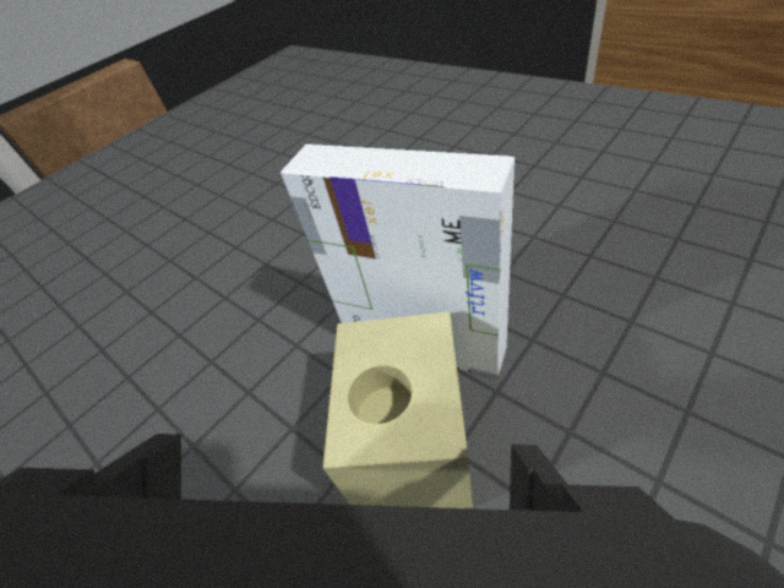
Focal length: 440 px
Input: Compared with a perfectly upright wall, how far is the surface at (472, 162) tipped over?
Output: Approximately 90 deg.
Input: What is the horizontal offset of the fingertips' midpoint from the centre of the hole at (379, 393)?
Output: Approximately 0.04 m.
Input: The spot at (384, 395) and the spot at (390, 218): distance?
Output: Approximately 0.07 m.
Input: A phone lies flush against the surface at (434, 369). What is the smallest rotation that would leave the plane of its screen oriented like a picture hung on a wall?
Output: Approximately 90 deg.
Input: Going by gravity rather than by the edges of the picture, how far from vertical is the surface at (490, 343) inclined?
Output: Approximately 0 deg.
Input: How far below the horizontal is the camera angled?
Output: Approximately 47 deg.
